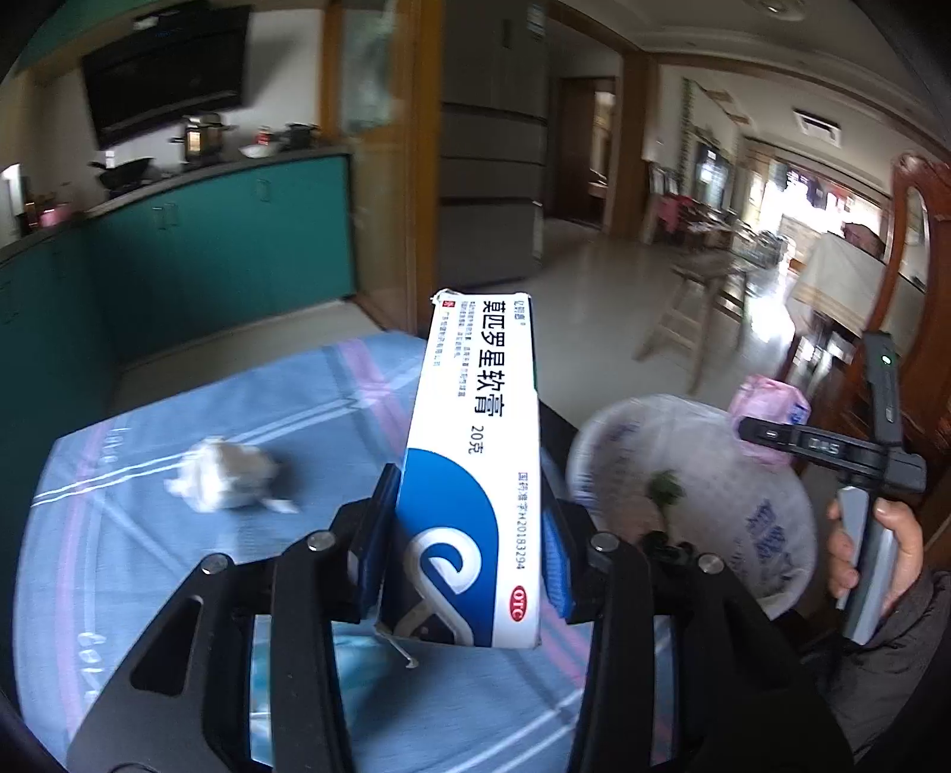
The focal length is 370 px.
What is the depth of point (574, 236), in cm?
345.8
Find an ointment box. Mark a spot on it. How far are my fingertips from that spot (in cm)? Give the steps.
Where the fingertips would meet: pixel (460, 478), depth: about 13.1 cm
Ointment box: pixel (476, 458), depth: about 10.6 cm
Forward = object depth - fingertip depth = 10.6 - 13.1 = -2.5 cm
Right of the fingertips: about 0.5 cm
Down from the fingertips: about -1.2 cm
Distance = sqrt(forward^2 + right^2 + down^2) = sqrt((-2.5)^2 + 0.5^2 + (-1.2)^2) = 2.8 cm
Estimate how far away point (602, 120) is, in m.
3.706
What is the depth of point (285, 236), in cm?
141.8
